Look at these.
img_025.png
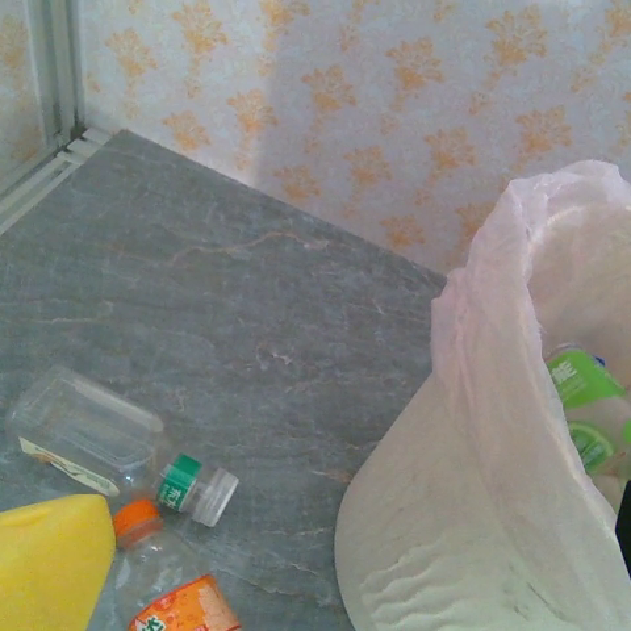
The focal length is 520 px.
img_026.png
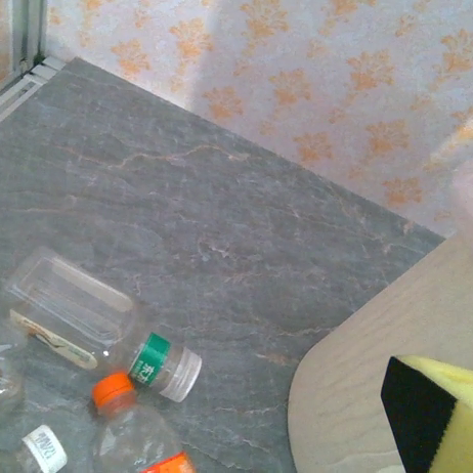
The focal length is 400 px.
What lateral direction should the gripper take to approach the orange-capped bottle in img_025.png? Left.
